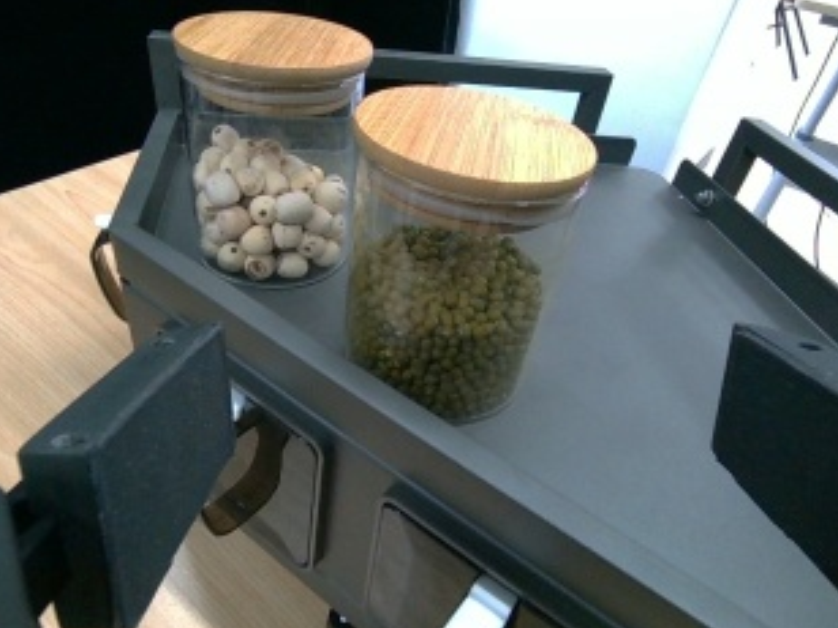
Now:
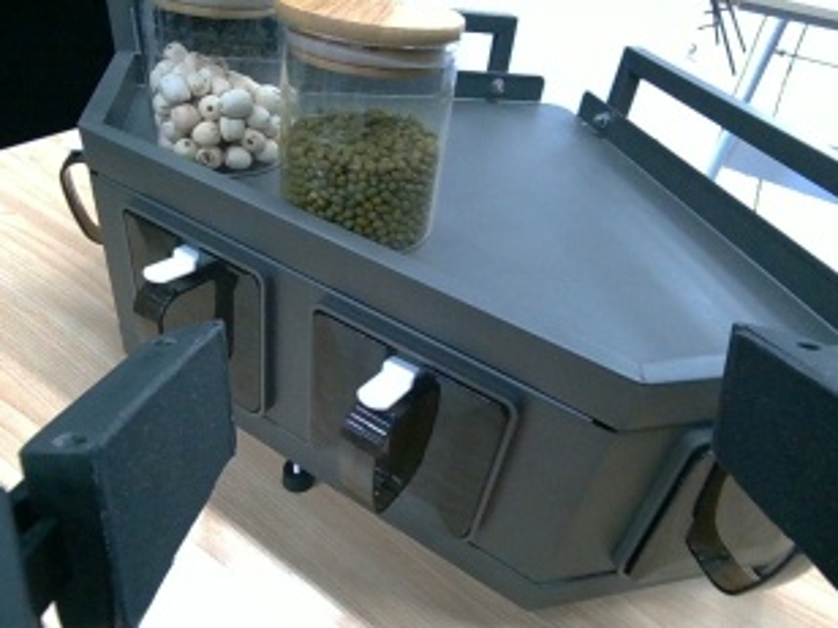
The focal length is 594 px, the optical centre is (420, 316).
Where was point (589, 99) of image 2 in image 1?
[688, 169]
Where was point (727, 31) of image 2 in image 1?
[790, 30]
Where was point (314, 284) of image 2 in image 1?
[383, 465]
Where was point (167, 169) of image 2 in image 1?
[210, 302]
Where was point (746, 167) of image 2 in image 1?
hidden
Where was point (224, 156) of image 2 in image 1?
[276, 264]
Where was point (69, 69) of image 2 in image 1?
[115, 70]
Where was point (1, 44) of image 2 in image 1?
[48, 46]
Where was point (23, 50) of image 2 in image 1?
[70, 51]
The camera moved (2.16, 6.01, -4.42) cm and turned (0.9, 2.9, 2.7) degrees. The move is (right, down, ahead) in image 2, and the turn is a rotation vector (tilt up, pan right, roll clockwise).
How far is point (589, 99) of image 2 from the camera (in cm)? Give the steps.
Same point in image 1: (688, 169)
Lens distortion: small
Corrected for the turn = (688, 169) rotated by (-0.9, -2.9, -2.7) degrees = (645, 170)
Disparity in y = 170 - 99 = 71 px
Pixels from centre = 170 - 316 = -146 px
Depth = (focal length * move down - pixels from centre * move ahead) / disparity = (594 * 6.01 - (-146) * (-4.42)) / 71 = (3569.94 - 645.32) / 71 = 2924.62 / 71 = 41.2 cm
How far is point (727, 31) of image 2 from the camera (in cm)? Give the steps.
Same point in image 1: (790, 30)
Lens distortion: small
Corrected for the turn = (790, 30) rotated by (-0.9, -2.9, -2.7) degrees = (734, 34)
Disparity in x = 734 - 727 = 7 px, too small to triangulate
Depth by eye ~ 325.1 cm
